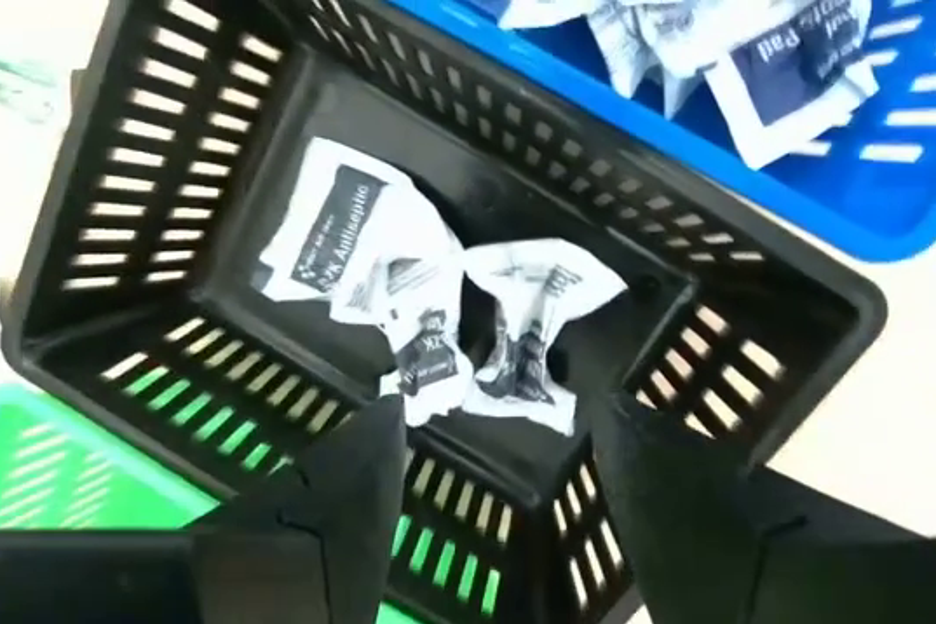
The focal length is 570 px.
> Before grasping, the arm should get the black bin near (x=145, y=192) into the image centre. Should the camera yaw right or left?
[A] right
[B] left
[B] left
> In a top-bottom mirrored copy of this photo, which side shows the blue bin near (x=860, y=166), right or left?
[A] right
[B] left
[A] right
